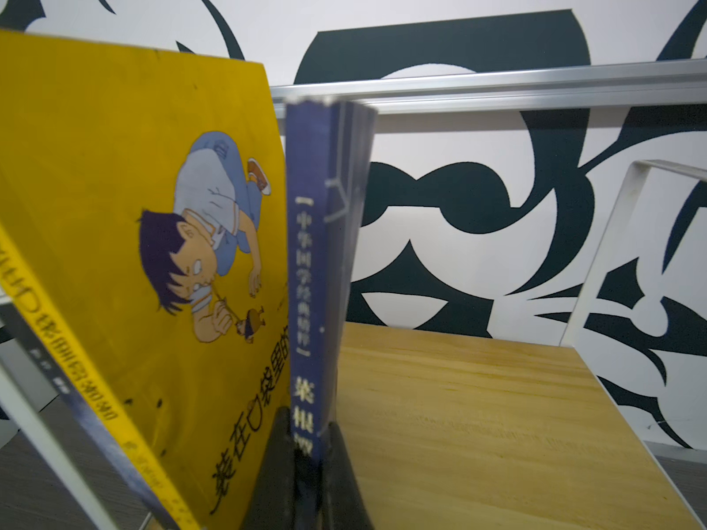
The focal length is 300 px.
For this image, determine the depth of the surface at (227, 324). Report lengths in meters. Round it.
In camera coordinates, the surface at (227, 324) has a depth of 0.13 meters.
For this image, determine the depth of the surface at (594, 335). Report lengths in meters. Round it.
In camera coordinates, the surface at (594, 335) has a depth of 0.43 meters.
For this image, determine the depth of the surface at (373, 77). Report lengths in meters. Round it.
In camera coordinates, the surface at (373, 77) has a depth of 0.32 meters.
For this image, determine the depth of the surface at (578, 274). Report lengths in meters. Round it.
In camera coordinates, the surface at (578, 274) has a depth of 0.39 meters.
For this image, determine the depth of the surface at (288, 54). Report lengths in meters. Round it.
In camera coordinates, the surface at (288, 54) has a depth of 0.32 meters.
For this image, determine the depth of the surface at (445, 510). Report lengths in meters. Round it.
In camera coordinates, the surface at (445, 510) has a depth of 0.17 meters.
